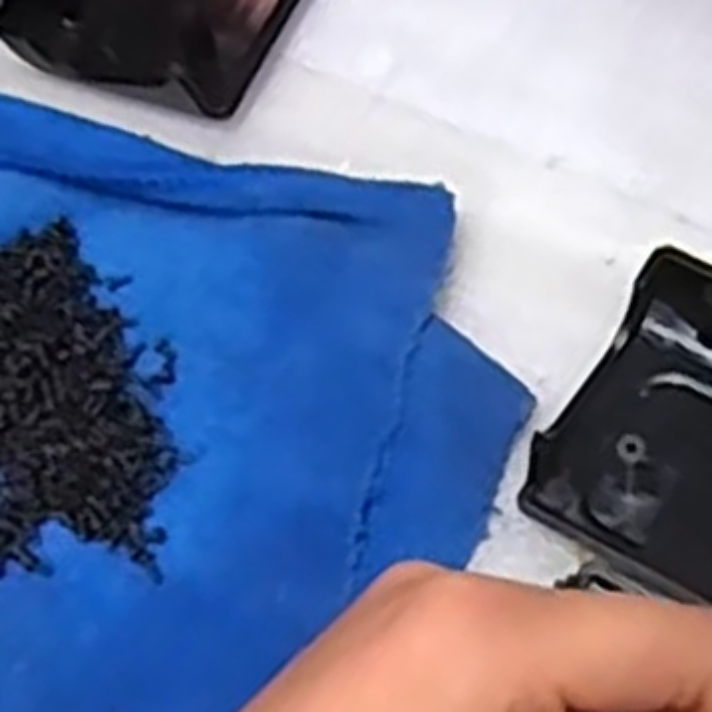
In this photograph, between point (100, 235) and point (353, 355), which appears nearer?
point (353, 355)

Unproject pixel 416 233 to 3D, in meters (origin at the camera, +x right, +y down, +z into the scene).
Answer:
(0.014, -0.029, 0.346)

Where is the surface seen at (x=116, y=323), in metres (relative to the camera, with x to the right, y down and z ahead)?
(-0.057, -0.008, 0.358)

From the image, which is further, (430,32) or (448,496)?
(430,32)

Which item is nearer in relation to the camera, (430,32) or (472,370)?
(472,370)

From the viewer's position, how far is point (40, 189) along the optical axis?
1.215 ft

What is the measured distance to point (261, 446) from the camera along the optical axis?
0.337 metres

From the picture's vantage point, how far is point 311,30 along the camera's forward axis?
0.396 meters

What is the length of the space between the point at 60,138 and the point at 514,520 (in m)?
0.147

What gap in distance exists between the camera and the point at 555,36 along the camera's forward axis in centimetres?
37.6

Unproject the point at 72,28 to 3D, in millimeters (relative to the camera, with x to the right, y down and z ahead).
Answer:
(-77, -89, 403)

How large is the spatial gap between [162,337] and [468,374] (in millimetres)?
75

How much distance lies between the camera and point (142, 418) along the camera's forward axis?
1.135 ft

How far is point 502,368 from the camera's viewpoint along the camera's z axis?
1.097ft

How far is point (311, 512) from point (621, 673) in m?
0.105

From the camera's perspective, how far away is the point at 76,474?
34.2 cm

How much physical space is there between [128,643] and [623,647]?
0.126 m

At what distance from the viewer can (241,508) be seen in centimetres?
33.1

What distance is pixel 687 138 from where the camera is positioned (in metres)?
0.361

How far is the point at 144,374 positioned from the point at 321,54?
0.102 meters

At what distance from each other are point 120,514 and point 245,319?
0.175ft
